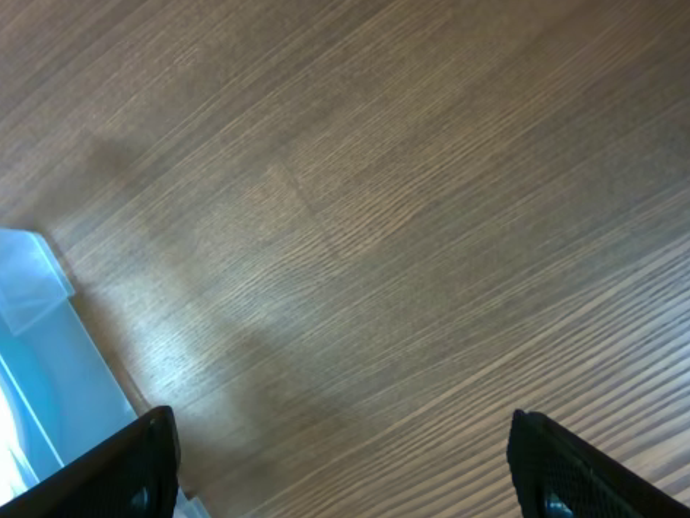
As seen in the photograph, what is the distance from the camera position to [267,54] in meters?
0.37

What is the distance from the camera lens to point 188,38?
38.3cm

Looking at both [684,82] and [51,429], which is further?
[51,429]

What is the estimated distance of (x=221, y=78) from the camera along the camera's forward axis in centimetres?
37.8

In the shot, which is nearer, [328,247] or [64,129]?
[328,247]

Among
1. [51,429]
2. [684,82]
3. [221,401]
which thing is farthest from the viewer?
[221,401]

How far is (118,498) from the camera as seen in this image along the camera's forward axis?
72 millimetres

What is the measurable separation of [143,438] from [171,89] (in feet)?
1.21

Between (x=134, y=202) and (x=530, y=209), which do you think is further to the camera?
(x=134, y=202)

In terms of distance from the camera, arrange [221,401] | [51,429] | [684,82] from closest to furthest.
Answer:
[684,82] < [51,429] < [221,401]

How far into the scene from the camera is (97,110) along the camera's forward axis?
15.88 inches

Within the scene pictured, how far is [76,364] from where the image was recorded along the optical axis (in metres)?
0.39

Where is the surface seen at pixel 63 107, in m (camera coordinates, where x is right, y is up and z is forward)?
(-0.243, 0.131, 0.410)

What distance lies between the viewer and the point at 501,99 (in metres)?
0.33

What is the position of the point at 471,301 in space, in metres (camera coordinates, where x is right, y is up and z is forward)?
(0.093, -0.031, 0.344)

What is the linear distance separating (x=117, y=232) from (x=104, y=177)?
49mm

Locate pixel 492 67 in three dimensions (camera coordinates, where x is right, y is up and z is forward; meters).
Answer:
(0.106, 0.137, 0.334)

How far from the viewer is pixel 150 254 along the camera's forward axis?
0.40 meters

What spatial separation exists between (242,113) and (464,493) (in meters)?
0.34

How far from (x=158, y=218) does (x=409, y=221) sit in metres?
0.21

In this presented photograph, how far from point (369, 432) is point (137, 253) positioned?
0.24 metres

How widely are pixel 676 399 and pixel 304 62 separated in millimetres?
361

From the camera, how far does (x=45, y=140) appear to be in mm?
415
